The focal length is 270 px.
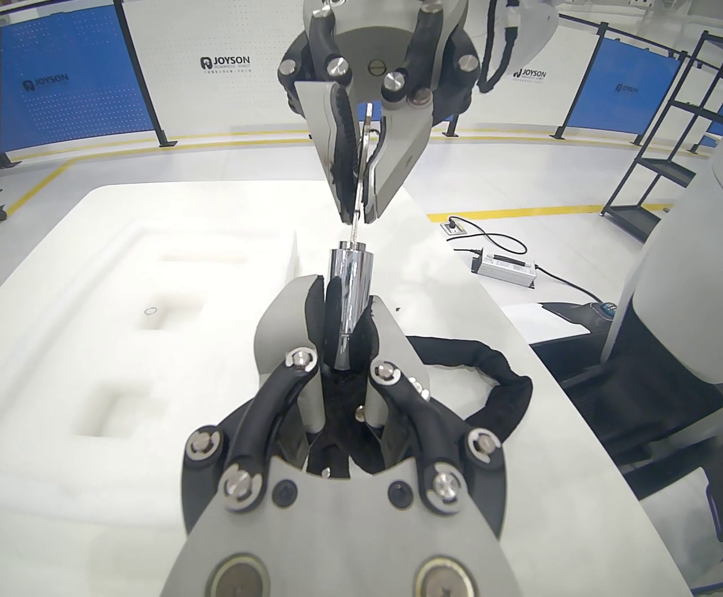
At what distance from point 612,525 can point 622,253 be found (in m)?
1.949

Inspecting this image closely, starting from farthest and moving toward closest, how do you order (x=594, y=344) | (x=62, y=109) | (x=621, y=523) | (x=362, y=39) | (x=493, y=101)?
(x=493, y=101)
(x=62, y=109)
(x=594, y=344)
(x=621, y=523)
(x=362, y=39)

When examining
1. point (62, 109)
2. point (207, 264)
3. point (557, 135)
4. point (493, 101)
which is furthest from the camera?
point (557, 135)

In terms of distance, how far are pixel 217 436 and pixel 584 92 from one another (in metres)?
4.225

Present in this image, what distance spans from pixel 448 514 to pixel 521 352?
274 mm

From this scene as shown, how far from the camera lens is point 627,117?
2.792m

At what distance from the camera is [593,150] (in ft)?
8.728

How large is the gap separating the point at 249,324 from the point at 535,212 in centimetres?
207.3

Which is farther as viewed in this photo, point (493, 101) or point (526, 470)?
point (493, 101)

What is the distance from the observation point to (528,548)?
0.535 ft

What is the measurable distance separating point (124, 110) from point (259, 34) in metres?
1.311

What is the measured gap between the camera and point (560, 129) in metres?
2.842

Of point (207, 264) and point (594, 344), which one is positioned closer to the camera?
point (207, 264)

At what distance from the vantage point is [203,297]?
0.848ft

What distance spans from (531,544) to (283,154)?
8.661 feet

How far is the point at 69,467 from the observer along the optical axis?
5.71 inches

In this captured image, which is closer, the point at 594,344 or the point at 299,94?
the point at 299,94

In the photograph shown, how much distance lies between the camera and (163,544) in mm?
153

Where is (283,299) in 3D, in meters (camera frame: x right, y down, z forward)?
(-0.023, -0.001, 0.102)

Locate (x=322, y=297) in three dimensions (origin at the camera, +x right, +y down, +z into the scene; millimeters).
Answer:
(-10, -3, 119)

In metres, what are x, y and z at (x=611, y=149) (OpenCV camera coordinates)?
(2.919, -1.684, 2.714)

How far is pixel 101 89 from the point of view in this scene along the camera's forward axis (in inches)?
78.53

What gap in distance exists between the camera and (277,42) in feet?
6.743
